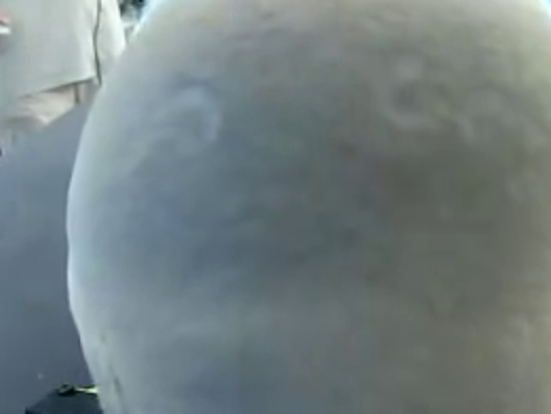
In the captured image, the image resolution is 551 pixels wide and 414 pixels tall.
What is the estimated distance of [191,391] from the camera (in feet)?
0.155

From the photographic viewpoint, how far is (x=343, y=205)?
4.4 centimetres

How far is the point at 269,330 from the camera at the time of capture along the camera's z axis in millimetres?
44

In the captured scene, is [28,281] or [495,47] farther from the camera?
[28,281]

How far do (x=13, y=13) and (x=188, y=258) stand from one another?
99.5 centimetres

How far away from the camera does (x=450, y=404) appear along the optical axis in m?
0.041

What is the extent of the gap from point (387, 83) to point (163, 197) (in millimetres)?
27

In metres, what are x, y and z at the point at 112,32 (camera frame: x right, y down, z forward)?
(-0.407, -0.412, 0.969)

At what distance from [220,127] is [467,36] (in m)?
0.028

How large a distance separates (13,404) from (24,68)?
0.878 m

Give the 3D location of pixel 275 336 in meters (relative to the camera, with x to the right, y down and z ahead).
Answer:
(0.000, 0.013, 0.044)

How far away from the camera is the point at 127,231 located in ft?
0.165

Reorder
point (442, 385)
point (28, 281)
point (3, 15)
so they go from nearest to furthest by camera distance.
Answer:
point (442, 385) < point (28, 281) < point (3, 15)

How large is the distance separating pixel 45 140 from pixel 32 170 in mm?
111

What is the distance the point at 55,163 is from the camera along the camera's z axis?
39.1 centimetres

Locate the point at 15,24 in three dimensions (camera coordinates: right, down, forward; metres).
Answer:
(-0.569, -0.375, 0.772)

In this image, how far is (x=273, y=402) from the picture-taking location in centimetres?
4.4

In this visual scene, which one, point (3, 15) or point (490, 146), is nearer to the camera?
point (490, 146)

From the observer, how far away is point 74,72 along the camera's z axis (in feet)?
2.902

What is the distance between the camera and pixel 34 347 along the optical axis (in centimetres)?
17.0

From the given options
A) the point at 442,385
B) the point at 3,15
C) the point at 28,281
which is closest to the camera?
the point at 442,385
